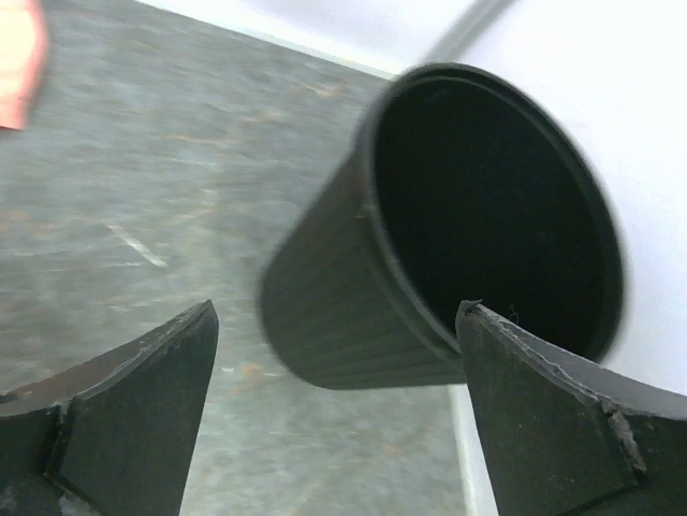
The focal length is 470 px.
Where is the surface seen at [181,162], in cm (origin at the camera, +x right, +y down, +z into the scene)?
(-17.6, -10.4, 50.5)

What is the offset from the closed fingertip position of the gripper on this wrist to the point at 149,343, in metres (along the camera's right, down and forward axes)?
(-0.042, 0.002, -0.044)

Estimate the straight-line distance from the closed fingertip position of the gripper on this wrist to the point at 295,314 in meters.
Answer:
0.26

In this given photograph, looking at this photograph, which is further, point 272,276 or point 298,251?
point 272,276

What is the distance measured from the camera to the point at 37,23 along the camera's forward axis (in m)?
0.47

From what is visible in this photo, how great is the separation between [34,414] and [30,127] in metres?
0.48

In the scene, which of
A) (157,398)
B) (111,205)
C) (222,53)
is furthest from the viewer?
(222,53)

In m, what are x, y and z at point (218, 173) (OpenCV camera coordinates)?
(-0.141, -0.095, 0.523)

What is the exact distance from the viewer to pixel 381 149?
36.8cm

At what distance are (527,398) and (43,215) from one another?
18.10 inches

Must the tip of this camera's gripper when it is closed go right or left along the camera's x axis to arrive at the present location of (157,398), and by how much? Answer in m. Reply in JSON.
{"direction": "left", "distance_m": 0.038}

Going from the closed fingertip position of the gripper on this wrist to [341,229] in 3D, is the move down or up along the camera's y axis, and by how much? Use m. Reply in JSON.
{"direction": "up", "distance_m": 0.036}

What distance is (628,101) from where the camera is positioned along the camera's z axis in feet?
1.49

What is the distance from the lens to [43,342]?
0.39m

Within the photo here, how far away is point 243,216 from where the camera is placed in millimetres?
519

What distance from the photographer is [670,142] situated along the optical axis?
1.362ft

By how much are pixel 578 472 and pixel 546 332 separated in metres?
0.32

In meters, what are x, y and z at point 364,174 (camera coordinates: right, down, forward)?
(0.012, -0.047, 0.263)

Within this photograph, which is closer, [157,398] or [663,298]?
[157,398]

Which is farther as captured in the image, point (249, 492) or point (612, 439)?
point (249, 492)

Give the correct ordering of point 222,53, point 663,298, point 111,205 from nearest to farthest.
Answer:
point 663,298, point 111,205, point 222,53

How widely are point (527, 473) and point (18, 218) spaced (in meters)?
0.47

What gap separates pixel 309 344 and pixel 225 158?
0.25 meters

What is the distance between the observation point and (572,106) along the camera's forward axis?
1.667 feet

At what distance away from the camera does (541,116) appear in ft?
1.22

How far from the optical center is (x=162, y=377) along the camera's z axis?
10.3cm

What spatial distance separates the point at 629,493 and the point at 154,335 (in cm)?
10.0
